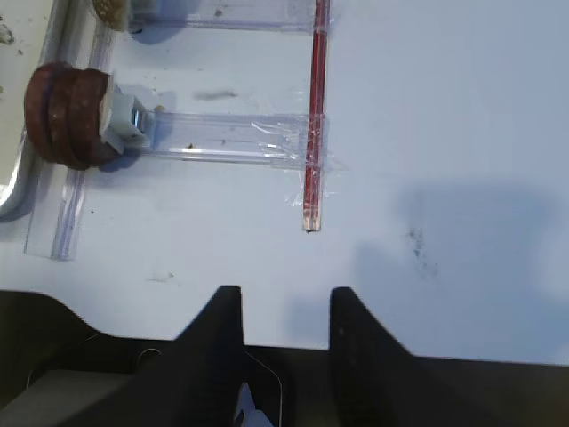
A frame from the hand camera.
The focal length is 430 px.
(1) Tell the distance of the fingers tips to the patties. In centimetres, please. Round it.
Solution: 21 cm.
